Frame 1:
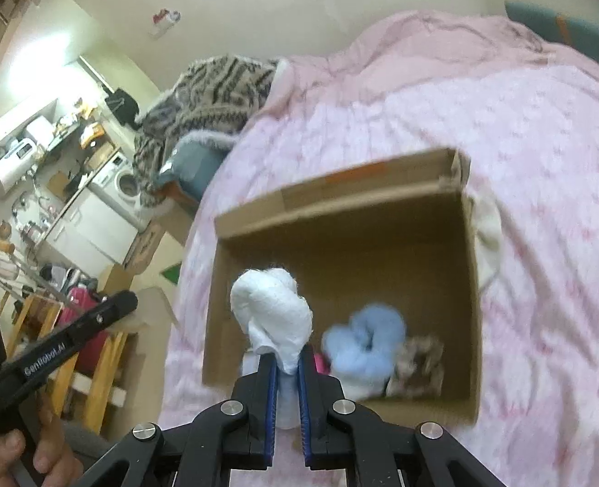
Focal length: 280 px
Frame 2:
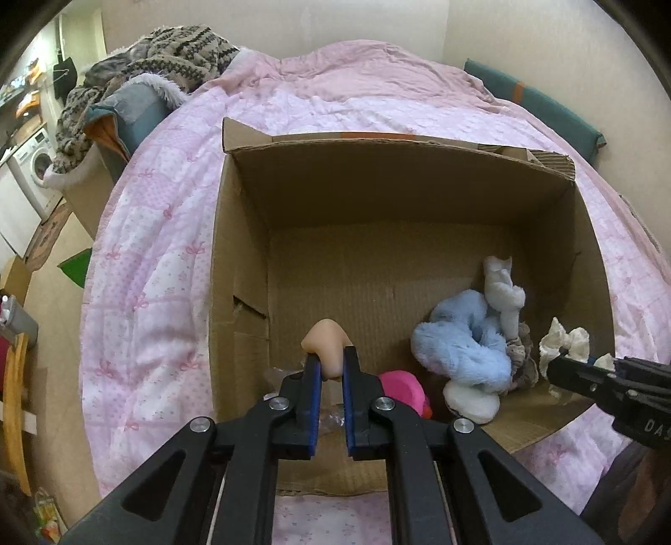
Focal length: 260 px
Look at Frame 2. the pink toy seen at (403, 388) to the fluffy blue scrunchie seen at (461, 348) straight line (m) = 0.05
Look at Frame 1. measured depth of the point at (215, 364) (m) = 0.30
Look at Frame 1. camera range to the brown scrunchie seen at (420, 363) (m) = 0.25
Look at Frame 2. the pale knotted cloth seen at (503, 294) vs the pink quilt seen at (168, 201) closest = pale knotted cloth
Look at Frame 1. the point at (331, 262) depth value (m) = 0.37
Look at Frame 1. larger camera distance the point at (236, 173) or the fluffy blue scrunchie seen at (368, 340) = point at (236, 173)
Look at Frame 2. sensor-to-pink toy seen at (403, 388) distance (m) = 0.16
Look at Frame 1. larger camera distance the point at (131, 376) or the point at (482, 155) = point at (131, 376)
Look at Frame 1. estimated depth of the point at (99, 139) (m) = 2.43
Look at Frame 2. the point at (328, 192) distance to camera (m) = 0.18
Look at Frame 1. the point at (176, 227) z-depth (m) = 1.01
